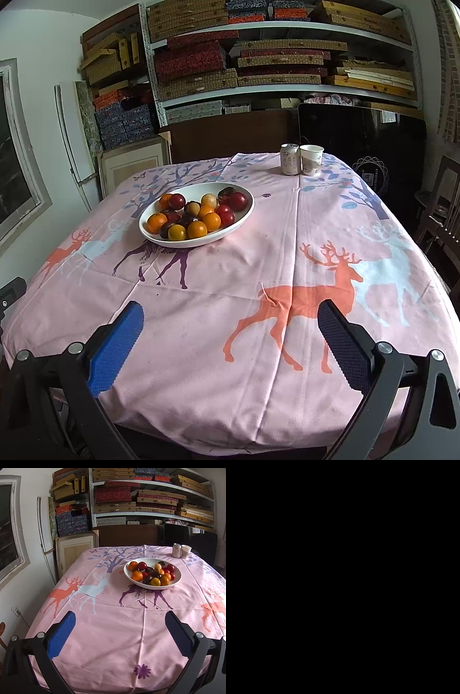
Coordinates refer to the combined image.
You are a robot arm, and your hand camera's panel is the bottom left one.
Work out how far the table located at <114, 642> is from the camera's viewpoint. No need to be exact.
The table located at <114, 642> has a depth from the camera of 23 cm.
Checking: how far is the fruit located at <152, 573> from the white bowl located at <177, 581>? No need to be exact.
Straight-line distance, the fruit located at <152, 573> to the white bowl located at <177, 581>: 11 cm.
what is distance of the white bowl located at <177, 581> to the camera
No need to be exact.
Measured from the camera, the white bowl located at <177, 581> is 37 cm away.
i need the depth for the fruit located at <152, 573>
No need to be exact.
The fruit located at <152, 573> lies at roughly 42 cm from the camera.
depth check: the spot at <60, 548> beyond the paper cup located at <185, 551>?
yes
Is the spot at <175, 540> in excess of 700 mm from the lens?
yes
